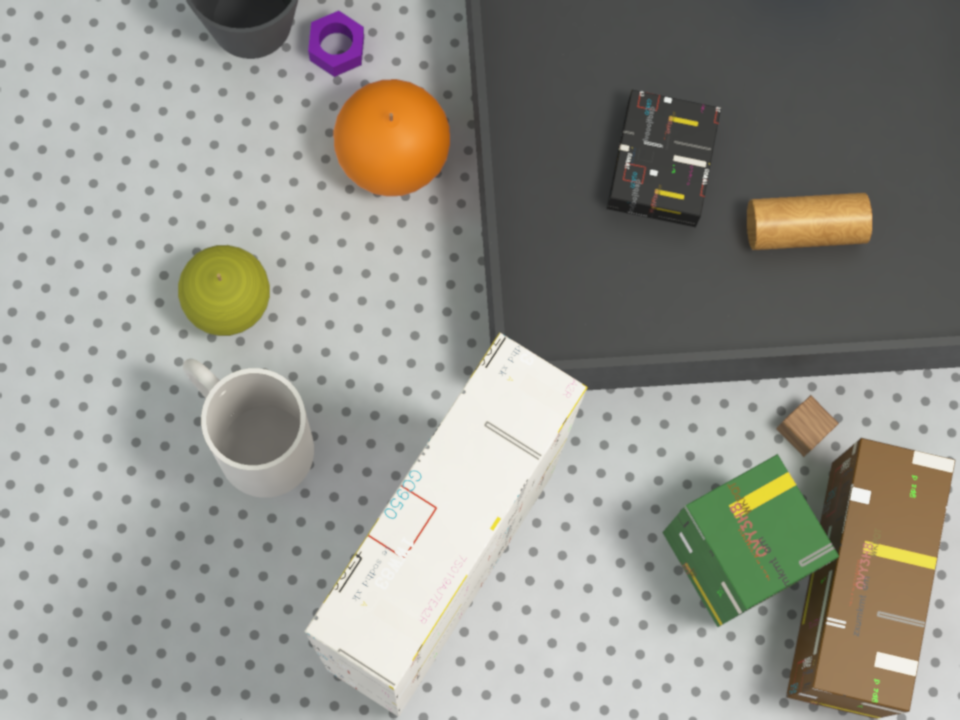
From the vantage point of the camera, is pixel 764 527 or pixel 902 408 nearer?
pixel 764 527

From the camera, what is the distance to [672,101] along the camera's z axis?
1.43 metres

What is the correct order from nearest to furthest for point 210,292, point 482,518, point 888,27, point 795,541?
1. point 482,518
2. point 795,541
3. point 210,292
4. point 888,27

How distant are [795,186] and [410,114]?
29.1 cm

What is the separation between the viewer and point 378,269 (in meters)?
1.43

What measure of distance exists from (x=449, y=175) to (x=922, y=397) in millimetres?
375

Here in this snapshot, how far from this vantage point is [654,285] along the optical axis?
1431mm

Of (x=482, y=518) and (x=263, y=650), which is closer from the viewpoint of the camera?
(x=482, y=518)

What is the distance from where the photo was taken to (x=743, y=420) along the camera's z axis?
4.640 feet

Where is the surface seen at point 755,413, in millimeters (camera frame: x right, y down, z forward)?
(196, 38, 1416)

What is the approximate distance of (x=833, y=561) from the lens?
4.298ft

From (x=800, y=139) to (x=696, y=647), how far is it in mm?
379

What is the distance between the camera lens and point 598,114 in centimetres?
145.9

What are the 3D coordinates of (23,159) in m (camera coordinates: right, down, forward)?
(-0.330, -0.145, 1.441)

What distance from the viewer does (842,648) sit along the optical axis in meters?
1.28

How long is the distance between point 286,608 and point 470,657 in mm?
131

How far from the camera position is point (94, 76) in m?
1.46
